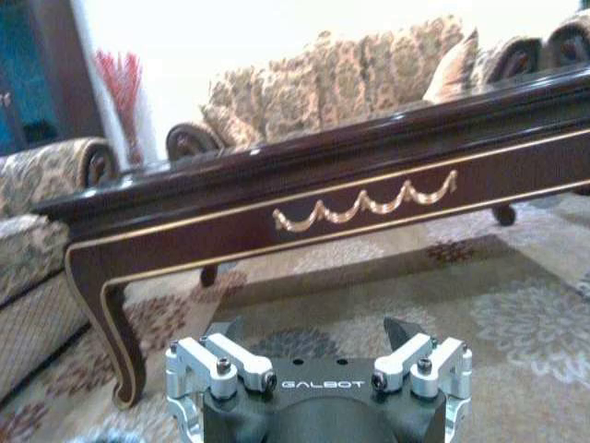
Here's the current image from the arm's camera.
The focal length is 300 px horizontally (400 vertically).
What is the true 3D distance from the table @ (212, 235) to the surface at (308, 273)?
approx 2.3 ft
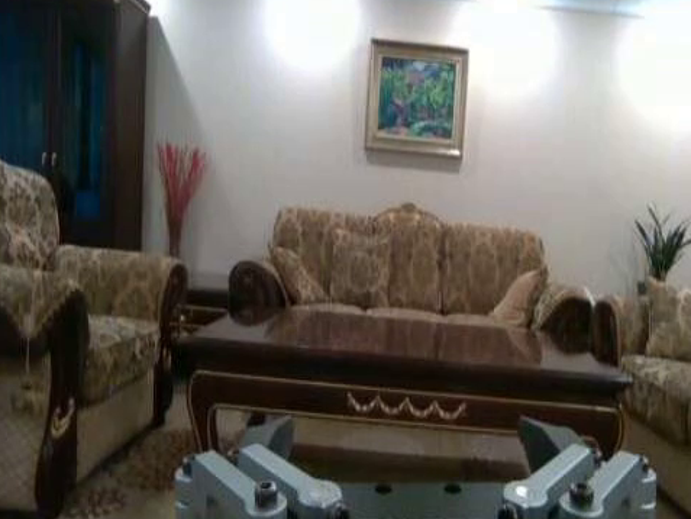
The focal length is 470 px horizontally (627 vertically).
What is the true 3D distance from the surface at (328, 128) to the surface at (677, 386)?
approx 8.9 ft
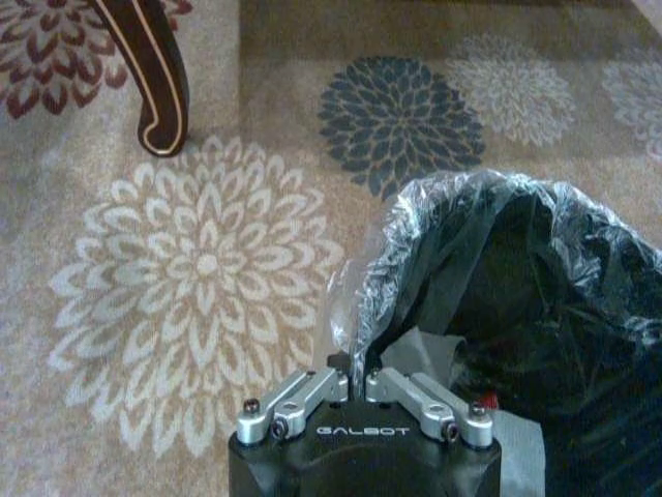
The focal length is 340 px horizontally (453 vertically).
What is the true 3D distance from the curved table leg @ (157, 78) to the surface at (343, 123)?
approx 1.2 ft
